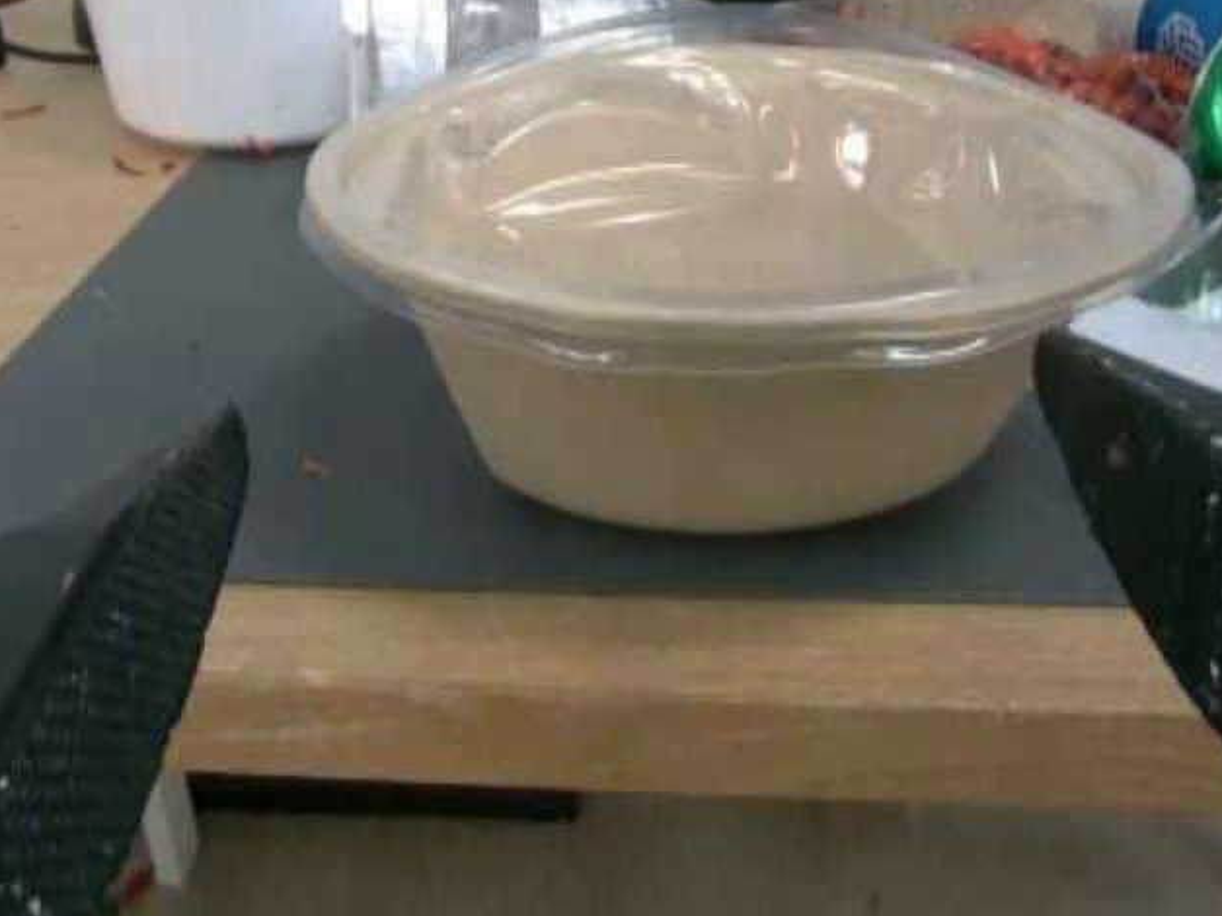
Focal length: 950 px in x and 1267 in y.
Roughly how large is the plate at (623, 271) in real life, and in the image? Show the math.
True span ≈ 16.7 cm
Edges: (338, 271), (1152, 271)
Span in the image = 1152 - 338 = 814 px
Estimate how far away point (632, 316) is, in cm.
17.4
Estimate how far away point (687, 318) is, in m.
0.173
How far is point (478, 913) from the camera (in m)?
1.037
